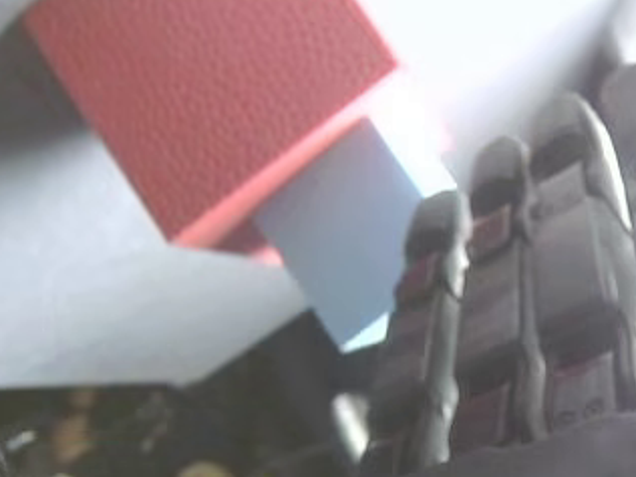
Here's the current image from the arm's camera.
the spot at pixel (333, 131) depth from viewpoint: 240 millimetres
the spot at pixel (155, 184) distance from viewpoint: 245 millimetres
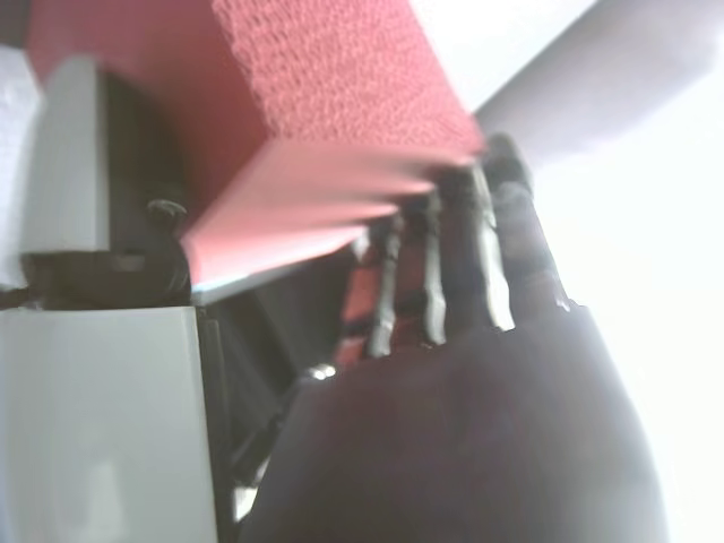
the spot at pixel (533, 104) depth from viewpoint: 401 millimetres
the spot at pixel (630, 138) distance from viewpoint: 357 millimetres
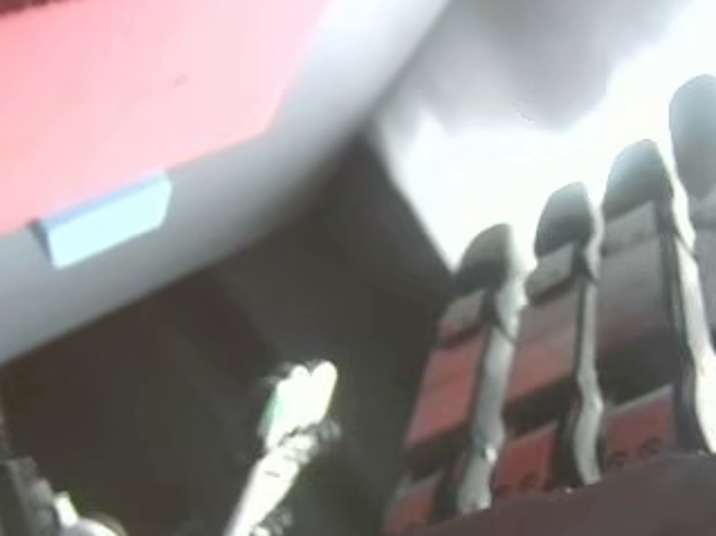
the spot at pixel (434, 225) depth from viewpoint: 792 millimetres
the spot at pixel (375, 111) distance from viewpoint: 770 millimetres
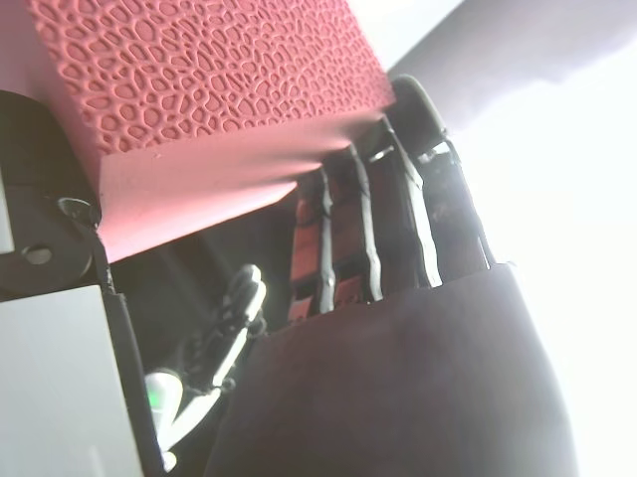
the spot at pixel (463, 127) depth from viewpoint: 415 millimetres
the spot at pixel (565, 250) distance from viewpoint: 400 millimetres
